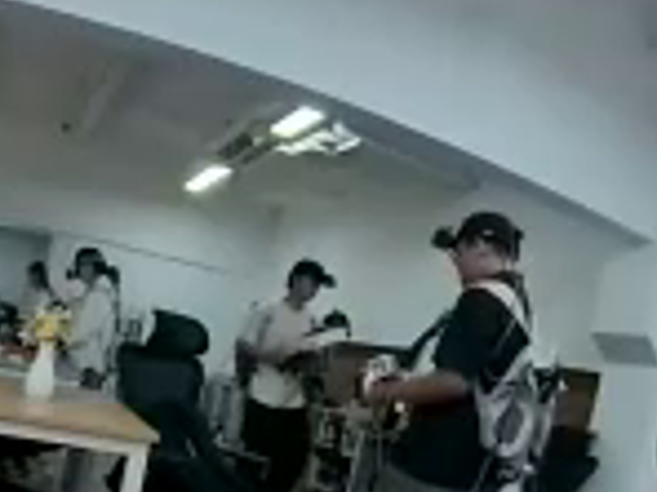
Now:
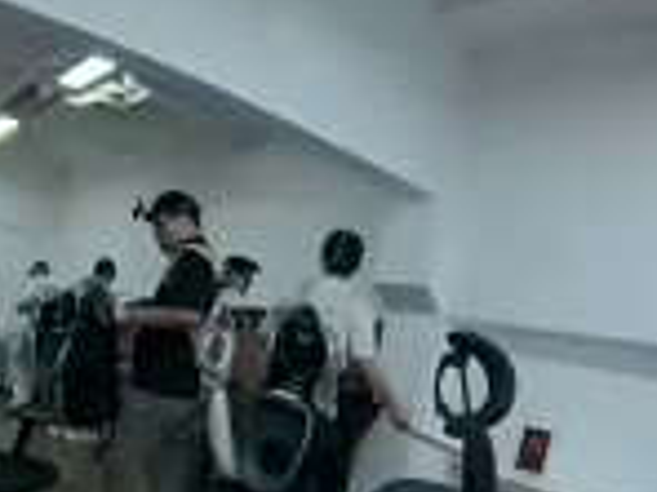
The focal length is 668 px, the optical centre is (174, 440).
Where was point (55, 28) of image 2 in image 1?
[263, 81]
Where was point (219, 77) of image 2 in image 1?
[425, 123]
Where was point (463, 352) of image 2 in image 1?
out of view
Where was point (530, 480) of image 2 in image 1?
out of view
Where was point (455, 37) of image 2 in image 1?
out of view
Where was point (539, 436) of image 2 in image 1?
out of view
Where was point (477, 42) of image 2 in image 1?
out of view
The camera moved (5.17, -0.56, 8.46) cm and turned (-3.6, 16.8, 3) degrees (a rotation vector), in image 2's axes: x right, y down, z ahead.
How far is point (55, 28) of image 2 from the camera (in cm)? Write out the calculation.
Same point in image 1: (263, 81)
Lens distortion: too large to triangulate
Depth by eye: about 219.1 cm
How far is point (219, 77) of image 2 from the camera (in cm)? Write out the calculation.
Same point in image 1: (425, 123)
Lens distortion: too large to triangulate
Depth by eye: about 250.0 cm
